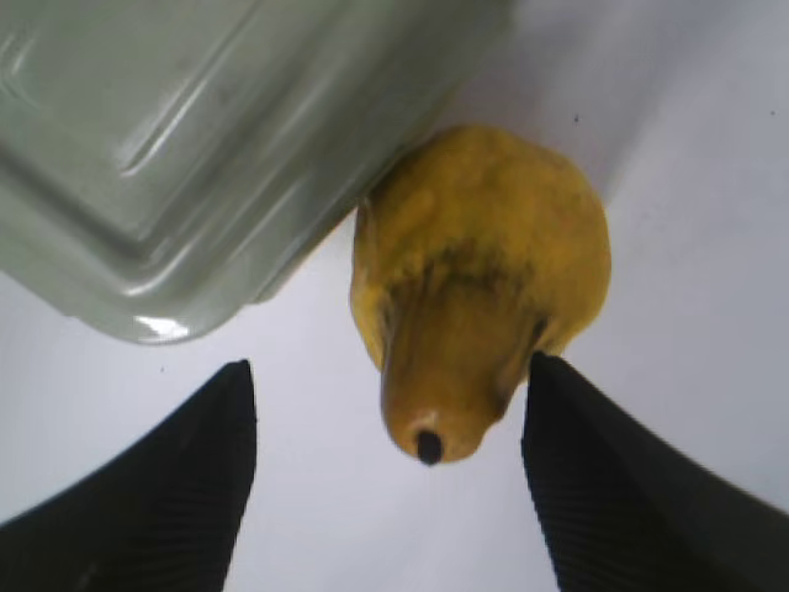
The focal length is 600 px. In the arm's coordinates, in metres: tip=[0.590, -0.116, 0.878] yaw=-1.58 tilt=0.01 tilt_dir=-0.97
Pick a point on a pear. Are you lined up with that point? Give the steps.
Pear: at (481, 284)
Where the gripper would land: (391, 400)
Offset right in the picture: about 0.019 m
Offset up in the picture: about 0.019 m
Picture right, in the arm's axes = (cos(yaw), sin(yaw)) = (cos(-1.58), sin(-1.58)) = (-0.009, -1.000)
Picture up, in the arm's axes = (-sin(yaw), cos(yaw)) = (1.000, -0.009)
Move = offset right * picture right + offset up * picture up = 0.019 * (-0.009, -1.000) + 0.019 * (1.000, -0.009) = (0.019, -0.019) m
New position = tip + move = (0.590, -0.116) + (0.019, -0.019) = (0.609, -0.135) m
Distance to move = sqrt(0.019^2 + (-0.019)^2) = 0.027 m
Lined up (within 0.02 m)? 0.027 >= 0.02, so no
